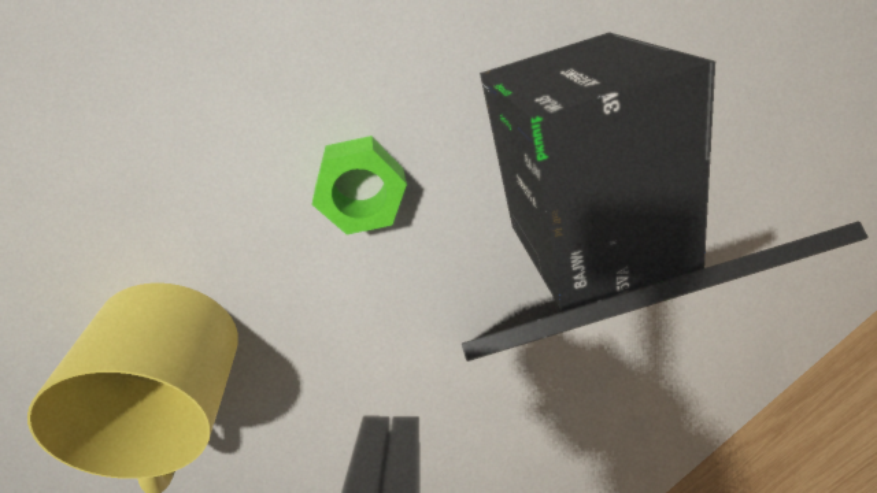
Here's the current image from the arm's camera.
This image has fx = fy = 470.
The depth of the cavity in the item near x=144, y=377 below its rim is 2 inches.
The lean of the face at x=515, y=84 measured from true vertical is 0 degrees.
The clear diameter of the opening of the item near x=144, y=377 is 3 inches.
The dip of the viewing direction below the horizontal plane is 58 degrees.
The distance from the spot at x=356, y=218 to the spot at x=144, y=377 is 7 inches.
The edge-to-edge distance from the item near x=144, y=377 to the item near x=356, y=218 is 3 inches.
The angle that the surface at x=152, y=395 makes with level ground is 90 degrees.
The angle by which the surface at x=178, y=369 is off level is 90 degrees.
